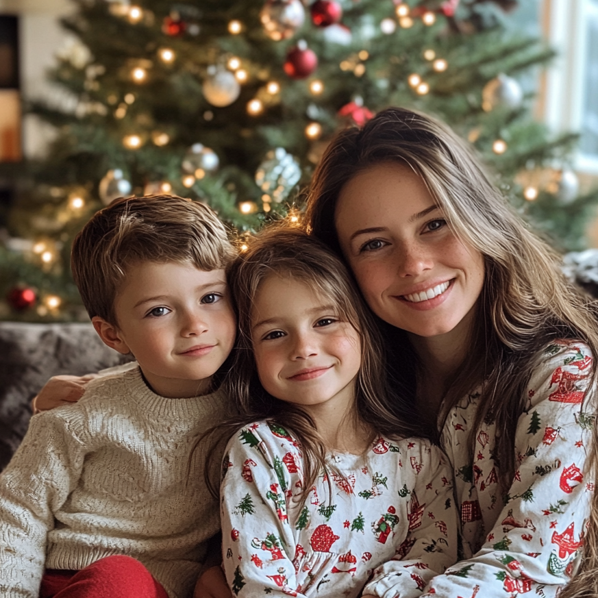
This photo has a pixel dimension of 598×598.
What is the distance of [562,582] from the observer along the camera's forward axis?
1.15 metres

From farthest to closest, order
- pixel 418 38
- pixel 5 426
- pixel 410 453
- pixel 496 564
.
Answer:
pixel 418 38
pixel 5 426
pixel 410 453
pixel 496 564

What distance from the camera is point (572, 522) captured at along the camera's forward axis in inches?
45.7

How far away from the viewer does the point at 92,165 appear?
105 inches

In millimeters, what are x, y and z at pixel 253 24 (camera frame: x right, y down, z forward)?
(-131, -784, 2494)

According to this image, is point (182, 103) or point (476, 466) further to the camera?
point (182, 103)

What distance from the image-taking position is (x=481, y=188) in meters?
1.36

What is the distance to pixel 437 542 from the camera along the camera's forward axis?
4.23 ft

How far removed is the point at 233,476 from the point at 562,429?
0.47 metres

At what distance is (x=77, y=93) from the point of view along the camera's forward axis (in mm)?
2901

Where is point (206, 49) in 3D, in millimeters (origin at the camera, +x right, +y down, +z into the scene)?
(-270, -729, 2558)

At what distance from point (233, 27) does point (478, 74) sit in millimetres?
782

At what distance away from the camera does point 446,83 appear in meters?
2.70

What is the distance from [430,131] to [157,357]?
0.55 meters

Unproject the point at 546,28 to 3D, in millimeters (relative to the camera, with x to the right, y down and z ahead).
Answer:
(1033, -1127, 3614)

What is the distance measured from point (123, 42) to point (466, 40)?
3.44 ft

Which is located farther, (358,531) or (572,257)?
(572,257)

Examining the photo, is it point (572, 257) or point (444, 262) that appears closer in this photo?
point (444, 262)

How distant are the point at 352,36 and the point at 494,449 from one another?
1653 mm

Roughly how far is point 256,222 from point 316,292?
1.04 feet

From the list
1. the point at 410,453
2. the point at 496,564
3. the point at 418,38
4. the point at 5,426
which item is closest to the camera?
the point at 496,564

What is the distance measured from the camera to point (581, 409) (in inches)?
48.1

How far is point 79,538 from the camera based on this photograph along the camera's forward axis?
1349 mm
